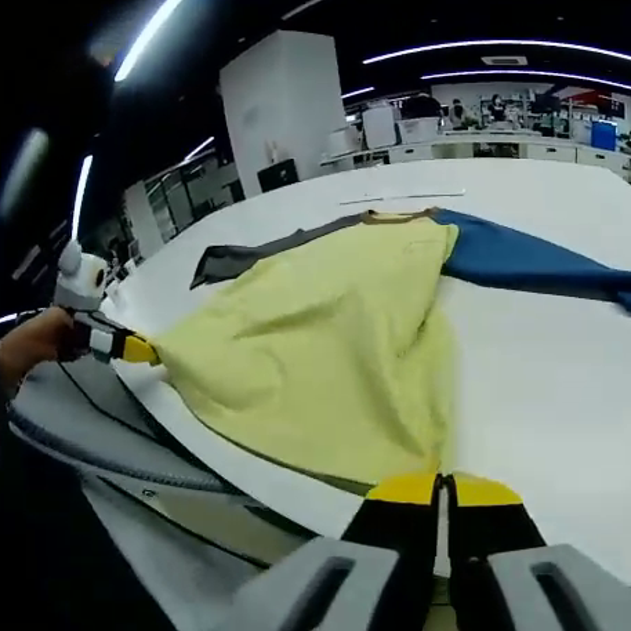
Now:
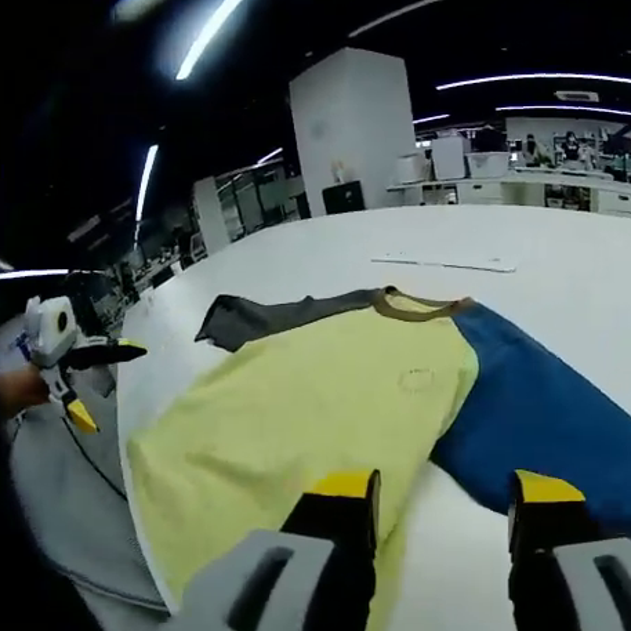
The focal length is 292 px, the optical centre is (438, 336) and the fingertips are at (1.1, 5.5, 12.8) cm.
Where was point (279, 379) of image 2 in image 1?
[302, 269]
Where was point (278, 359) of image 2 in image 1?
[293, 262]
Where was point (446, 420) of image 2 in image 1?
[445, 256]
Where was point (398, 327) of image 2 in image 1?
[389, 227]
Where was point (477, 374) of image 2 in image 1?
[459, 234]
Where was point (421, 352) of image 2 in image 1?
[414, 234]
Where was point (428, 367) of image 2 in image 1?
[422, 240]
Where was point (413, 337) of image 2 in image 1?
[403, 229]
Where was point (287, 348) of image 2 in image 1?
[297, 257]
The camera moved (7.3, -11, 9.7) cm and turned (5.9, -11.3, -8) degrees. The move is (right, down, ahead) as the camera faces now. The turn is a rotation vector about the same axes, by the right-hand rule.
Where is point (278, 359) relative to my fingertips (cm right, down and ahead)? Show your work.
Same point in image 1: (293, 262)
Lens distortion: large, but it mostly cancels out here
Without the rotation = (293, 262) rotated by (-5.9, 11.3, 8) degrees = (370, 283)
Parallax in x = 370 - 278 = 92 px
Pixels from centre = 370 - 438 = -68 px
Depth = (focal length × move right - pixels from centre × move ahead) / parallax = (292 × 7.3 - (-68) × 9.7) / 92 = (2131.6 - (-659.6)) / 92 = 2791.2 / 92 = 30.3 cm
Right of the camera ≈ -18.7 cm
Down from the camera ≈ 2.7 cm
From the fingertips = (right, down, depth) - fingertips = (-18.7, 2.7, 30.3) - (1.1, 5.5, 12.8) = (-19.8, -2.8, 17.5) cm
Between the fingers? no
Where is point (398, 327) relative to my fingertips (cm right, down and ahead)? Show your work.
Same point in image 1: (389, 227)
Lens distortion: too large to triangulate
Estimated depth ≈ 32.1 cm
Right of the camera = (x - centre x) × depth / focal length = (398 - 438) × 32.1 / 292 = -4.4 cm
Down from the camera = (y - centre y) × depth / focal length = (327 - 336) × 32.1 / 292 = -1.0 cm
From the fingertips = (right, down, depth) - fingertips = (-4.4, -1.0, 32.1) - (1.1, 5.5, 12.8) = (-5.5, -6.5, 19.3) cm
Between the fingers? no
